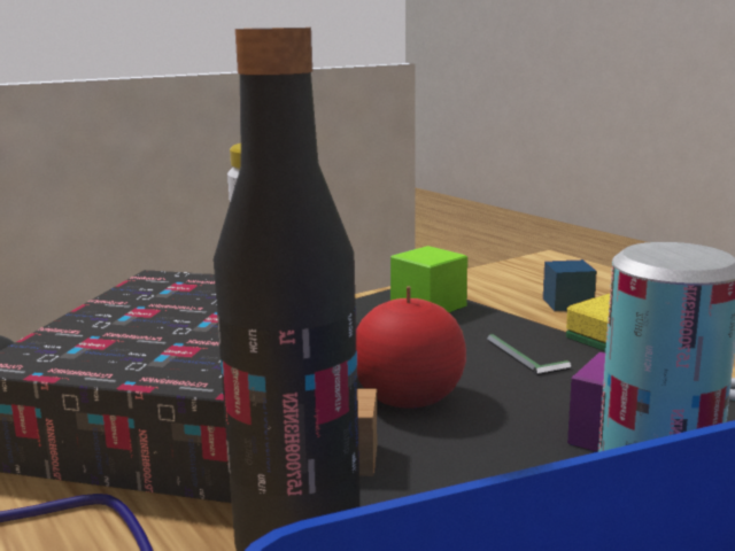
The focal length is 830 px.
From this vantage point, how far off is the bottle at pixel <285, 304>? [millimetres] Return JSON.
=> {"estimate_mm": 327}
From this vantage point, how far off is the cube at pixel <567, 284>? [millimetres] Return JSON.
=> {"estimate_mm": 680}
From this vantage point, how far off is the hex key at pixel <526, 361>? [millimetres] Return JSON.
=> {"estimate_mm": 573}
From this vantage point, how far off is the block at pixel <431, 277>? [millimetres] Return JSON.
=> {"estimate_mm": 659}
From this vantage point, how far off is the spot at <71, 513>? [millimetres] Return JSON.
=> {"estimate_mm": 413}
From this vantage point, how far off is the spot at <260, 515>? [millimetres] Return JSON.
=> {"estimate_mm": 358}
